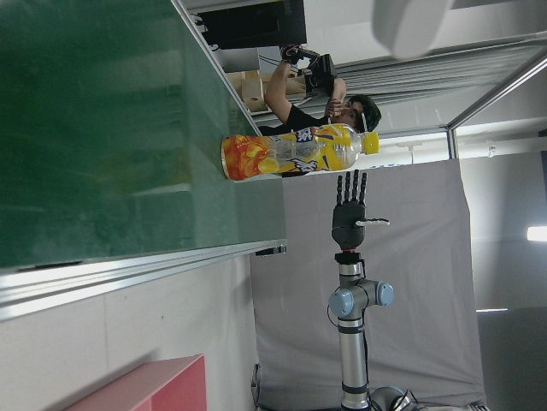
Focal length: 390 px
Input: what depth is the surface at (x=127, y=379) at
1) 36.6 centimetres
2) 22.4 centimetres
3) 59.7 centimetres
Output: 3)
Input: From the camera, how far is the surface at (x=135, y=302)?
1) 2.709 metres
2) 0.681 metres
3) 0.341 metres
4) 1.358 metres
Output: 2)
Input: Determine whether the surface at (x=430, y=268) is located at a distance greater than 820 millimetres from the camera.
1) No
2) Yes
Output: 2)
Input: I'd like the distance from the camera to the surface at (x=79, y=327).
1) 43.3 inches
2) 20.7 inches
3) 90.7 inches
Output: 2)
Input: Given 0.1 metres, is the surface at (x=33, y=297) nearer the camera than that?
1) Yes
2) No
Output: 2)
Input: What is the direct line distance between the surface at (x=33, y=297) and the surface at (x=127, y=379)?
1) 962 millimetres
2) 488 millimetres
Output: 2)
